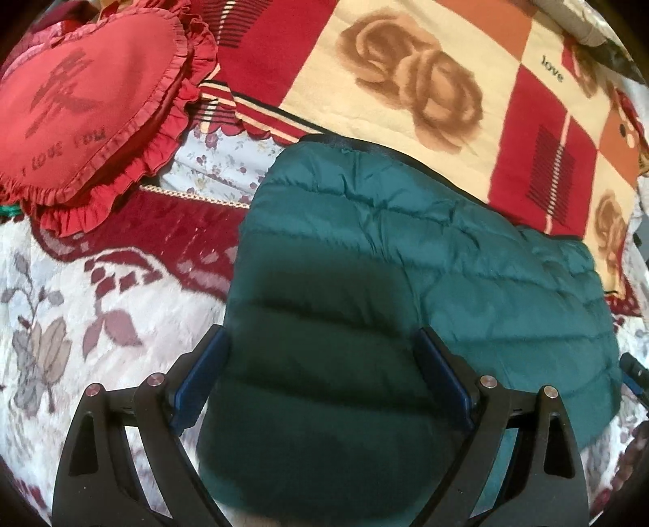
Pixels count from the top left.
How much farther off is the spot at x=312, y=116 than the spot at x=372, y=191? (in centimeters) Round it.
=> 9 cm.
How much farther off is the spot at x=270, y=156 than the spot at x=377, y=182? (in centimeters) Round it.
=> 11 cm.
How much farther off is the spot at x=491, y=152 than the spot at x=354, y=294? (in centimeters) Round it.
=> 12 cm.
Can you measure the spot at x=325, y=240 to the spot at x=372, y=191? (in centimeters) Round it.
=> 5 cm.
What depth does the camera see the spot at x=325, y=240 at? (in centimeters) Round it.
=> 13 cm.
